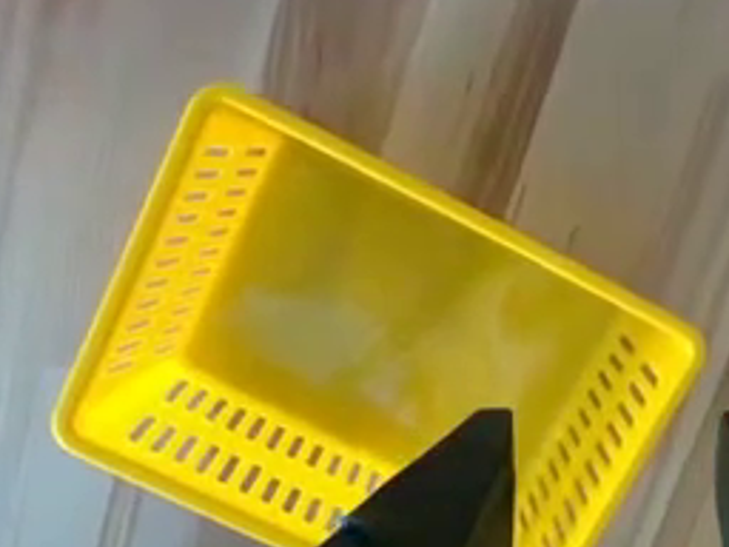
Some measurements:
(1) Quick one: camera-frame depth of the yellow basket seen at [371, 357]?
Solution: Roughly 319mm
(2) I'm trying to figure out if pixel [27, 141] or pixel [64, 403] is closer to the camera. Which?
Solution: Pixel [64, 403]
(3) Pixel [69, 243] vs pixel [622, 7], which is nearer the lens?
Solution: Pixel [622, 7]
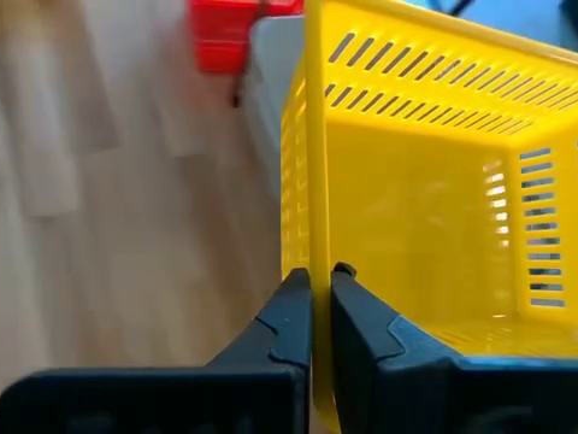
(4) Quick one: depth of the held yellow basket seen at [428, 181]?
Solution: Roughly 225mm
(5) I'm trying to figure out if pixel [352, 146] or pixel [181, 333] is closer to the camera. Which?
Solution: Pixel [352, 146]
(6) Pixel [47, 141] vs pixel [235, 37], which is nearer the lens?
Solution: Pixel [47, 141]
